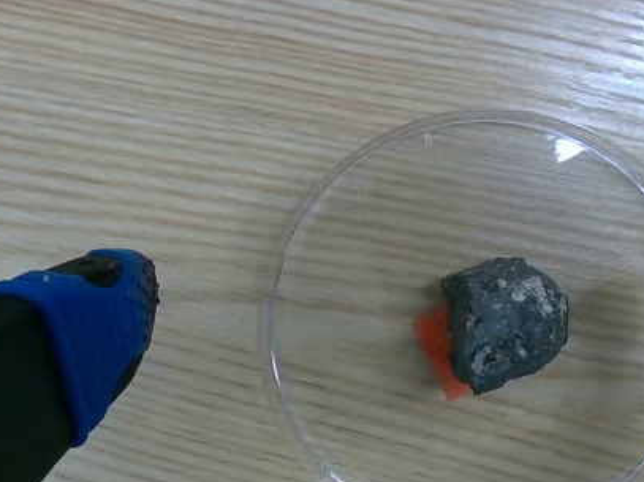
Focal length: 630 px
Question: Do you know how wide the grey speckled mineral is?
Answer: 2 cm.

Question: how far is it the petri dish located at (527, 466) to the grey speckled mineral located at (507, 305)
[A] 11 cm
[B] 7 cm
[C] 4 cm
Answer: C

